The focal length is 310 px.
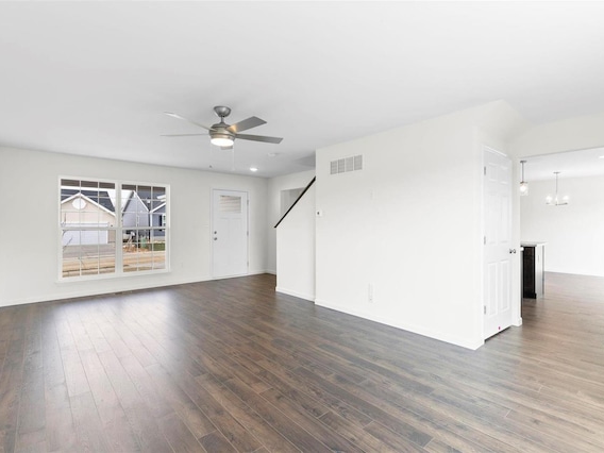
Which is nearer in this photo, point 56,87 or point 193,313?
point 56,87

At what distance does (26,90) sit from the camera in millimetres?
2808

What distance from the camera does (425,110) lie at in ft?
10.8

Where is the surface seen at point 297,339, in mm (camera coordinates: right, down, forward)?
(-53, 1280, 3492)

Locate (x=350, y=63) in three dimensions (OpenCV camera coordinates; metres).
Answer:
(0.37, -1.24, 2.35)

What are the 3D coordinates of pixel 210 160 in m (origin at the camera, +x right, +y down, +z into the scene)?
(-1.74, -1.25, 5.84)

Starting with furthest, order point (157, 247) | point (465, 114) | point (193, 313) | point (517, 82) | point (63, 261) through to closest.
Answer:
point (157, 247)
point (63, 261)
point (193, 313)
point (465, 114)
point (517, 82)

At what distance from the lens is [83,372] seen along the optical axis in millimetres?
2730

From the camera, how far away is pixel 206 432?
6.37ft

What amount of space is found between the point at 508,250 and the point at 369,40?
3211mm

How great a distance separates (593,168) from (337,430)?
8.03 meters

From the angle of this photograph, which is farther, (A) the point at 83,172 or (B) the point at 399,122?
(A) the point at 83,172

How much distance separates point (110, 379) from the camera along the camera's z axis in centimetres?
261

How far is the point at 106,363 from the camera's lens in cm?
291

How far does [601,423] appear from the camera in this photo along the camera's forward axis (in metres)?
2.02

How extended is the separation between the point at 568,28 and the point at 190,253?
6.68 m

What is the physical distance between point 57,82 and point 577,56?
408cm

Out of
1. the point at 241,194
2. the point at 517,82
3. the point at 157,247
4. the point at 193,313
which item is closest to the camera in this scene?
the point at 517,82

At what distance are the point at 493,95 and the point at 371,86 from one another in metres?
1.19

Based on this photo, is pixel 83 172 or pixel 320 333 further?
pixel 83 172

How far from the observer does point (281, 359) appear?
297 cm

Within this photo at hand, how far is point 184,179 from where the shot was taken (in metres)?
6.74

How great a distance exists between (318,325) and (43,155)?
5.33m
